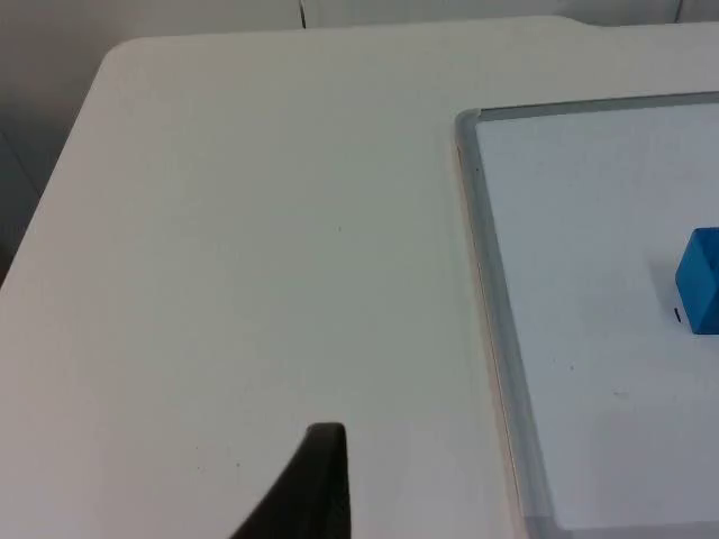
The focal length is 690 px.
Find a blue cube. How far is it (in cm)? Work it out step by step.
Pixel: (698, 274)
Opposite edges: (697, 229), (697, 332)
Size in pixels = 332 − 229 = 103 px
Real size ≈ 6.6 cm
Distance from the camera = focal length × real size ÷ size in pixels = 690 × 6.6 ÷ 103 = 44.2 cm
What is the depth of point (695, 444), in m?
0.402
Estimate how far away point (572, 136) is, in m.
0.590
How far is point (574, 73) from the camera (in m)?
0.652
